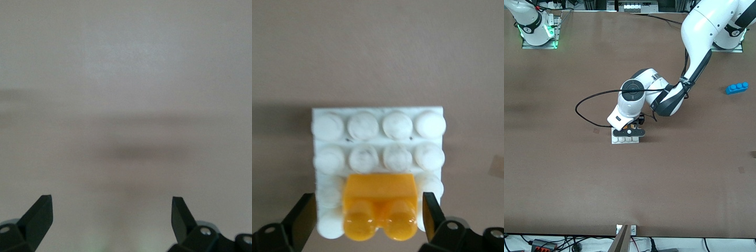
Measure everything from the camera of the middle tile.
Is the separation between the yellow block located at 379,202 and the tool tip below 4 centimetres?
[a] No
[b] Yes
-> [b] Yes
